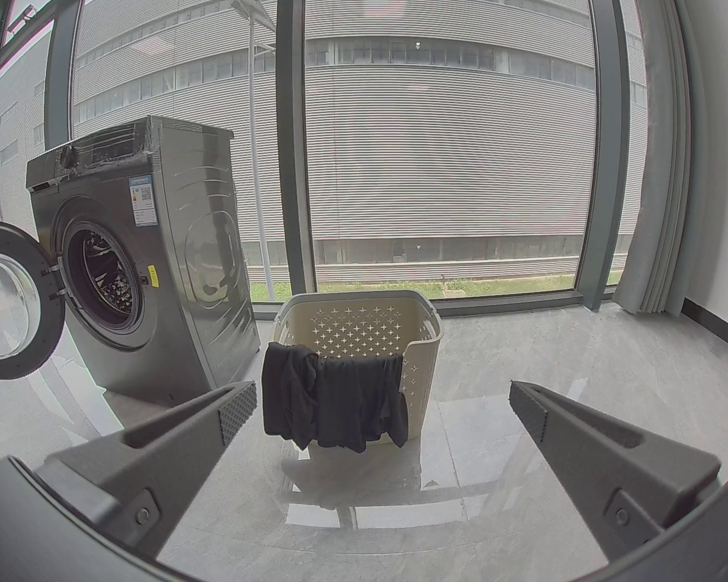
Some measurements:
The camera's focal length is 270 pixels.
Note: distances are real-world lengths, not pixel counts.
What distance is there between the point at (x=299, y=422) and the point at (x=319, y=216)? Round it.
Around 33 in.
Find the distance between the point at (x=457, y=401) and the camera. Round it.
Around 32 in.
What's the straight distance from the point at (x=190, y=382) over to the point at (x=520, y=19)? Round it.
Around 73 in.
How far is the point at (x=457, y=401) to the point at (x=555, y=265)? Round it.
Around 38 in.
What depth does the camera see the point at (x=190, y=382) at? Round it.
Around 28 in.
